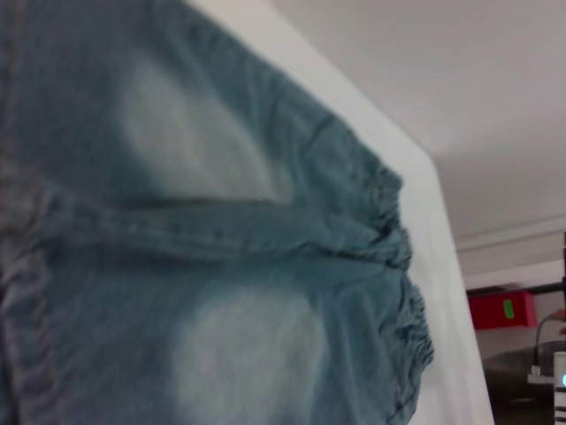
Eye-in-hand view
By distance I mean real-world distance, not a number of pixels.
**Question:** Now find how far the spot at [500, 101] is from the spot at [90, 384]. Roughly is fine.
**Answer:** 66 centimeters.

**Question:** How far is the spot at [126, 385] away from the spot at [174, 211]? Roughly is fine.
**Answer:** 9 centimeters.

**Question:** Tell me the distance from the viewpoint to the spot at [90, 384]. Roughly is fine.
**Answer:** 24 centimeters.

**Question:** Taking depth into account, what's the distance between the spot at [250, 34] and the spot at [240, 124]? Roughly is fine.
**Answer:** 11 centimeters.

